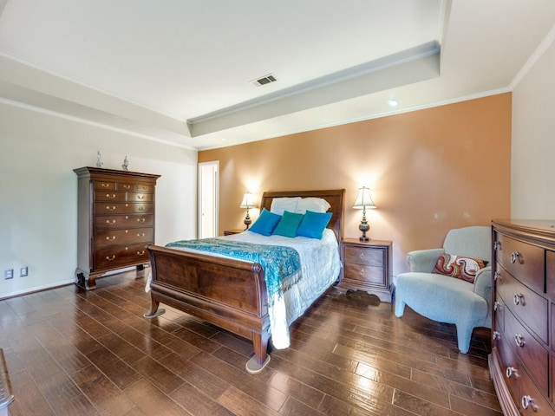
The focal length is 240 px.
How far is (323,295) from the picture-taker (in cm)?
325

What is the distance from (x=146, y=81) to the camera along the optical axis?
310 centimetres

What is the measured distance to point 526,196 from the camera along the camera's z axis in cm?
228

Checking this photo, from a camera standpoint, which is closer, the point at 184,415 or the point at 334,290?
the point at 184,415

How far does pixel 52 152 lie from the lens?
3408mm

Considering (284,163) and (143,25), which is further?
(284,163)

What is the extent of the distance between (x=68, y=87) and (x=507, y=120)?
205 inches

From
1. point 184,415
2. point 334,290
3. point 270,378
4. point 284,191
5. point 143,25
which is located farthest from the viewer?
point 284,191

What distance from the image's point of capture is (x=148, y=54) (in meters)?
2.54

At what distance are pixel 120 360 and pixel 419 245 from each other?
341cm

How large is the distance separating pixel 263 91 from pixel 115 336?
131 inches

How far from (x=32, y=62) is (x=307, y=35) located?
3041 mm

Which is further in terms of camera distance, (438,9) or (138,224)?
(138,224)

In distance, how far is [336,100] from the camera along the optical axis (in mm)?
2990

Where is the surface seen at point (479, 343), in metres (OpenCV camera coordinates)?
(1.77, 1.19, 2.10)

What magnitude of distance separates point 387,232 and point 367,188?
0.68 m

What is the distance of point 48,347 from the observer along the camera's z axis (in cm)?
203

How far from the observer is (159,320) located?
8.31ft

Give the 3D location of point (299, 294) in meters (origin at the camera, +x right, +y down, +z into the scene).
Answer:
(0.21, 0.83, 2.31)

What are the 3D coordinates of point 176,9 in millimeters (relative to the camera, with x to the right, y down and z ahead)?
(-840, -1647, 1990)

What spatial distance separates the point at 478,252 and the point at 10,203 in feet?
18.3

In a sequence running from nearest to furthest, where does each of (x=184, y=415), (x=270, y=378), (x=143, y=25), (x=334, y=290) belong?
(x=184, y=415) < (x=270, y=378) < (x=143, y=25) < (x=334, y=290)

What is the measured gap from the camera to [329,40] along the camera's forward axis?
7.65 feet
